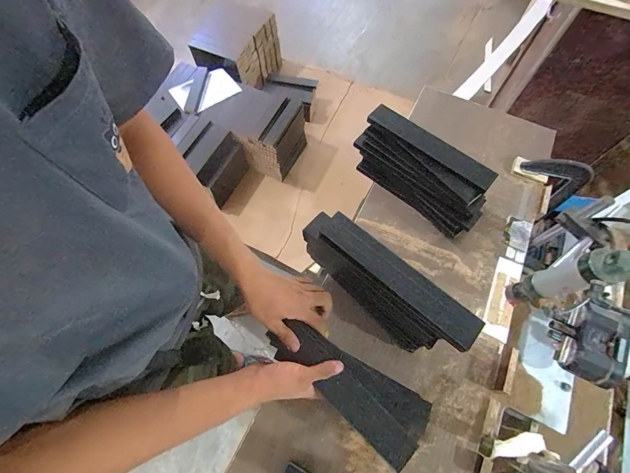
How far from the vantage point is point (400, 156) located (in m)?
0.663

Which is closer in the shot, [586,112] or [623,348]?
[623,348]

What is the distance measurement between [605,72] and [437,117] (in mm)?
1082

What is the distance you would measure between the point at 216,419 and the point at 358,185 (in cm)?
128.1

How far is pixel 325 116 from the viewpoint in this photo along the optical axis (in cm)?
188.6

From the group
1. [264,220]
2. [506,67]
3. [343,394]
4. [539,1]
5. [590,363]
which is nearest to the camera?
[343,394]

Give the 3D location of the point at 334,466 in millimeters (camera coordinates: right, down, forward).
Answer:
(33, 397, 535)

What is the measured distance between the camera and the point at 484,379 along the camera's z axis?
0.595 metres

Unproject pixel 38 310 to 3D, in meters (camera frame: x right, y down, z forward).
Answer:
(-0.200, 0.053, 0.225)

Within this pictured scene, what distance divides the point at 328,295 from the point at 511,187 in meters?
0.580

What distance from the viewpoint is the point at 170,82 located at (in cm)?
158.1

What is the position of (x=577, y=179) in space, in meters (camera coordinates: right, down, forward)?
(0.653, -0.141, 0.771)

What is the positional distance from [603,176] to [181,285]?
127.3cm

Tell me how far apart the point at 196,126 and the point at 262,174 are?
0.397 m

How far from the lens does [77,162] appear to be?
0.249 metres

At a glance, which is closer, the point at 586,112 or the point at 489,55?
the point at 586,112

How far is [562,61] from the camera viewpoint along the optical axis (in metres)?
1.582

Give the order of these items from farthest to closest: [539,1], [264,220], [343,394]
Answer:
[539,1]
[264,220]
[343,394]

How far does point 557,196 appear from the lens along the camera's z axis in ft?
2.723

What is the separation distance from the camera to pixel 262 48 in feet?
5.813

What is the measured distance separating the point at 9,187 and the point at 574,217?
2.658ft

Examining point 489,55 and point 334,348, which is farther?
point 489,55

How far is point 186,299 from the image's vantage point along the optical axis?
0.390 m
